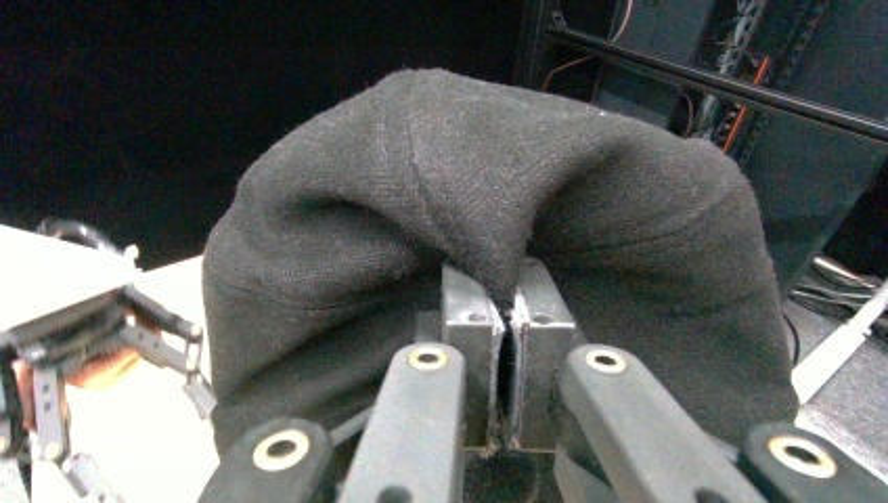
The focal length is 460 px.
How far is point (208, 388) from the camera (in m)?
0.29
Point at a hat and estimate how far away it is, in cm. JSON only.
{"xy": [470, 177], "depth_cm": 8.6}
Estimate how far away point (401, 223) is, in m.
0.09
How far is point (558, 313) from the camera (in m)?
0.08
